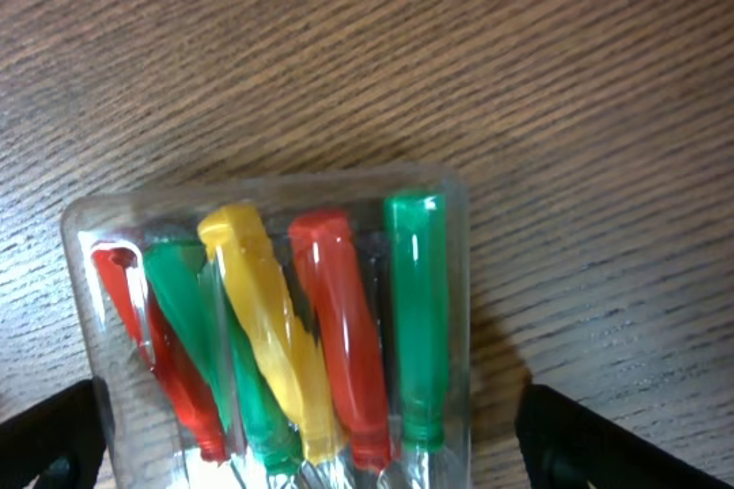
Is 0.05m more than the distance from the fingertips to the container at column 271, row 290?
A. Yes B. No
A
